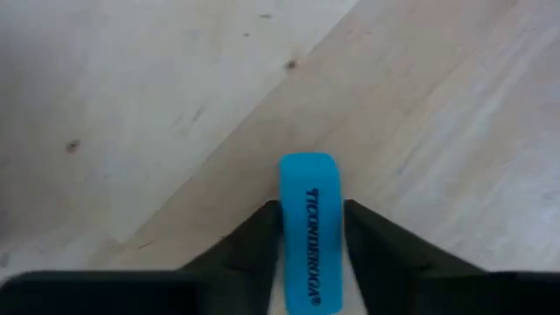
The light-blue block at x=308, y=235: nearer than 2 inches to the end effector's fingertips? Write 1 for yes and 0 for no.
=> 1
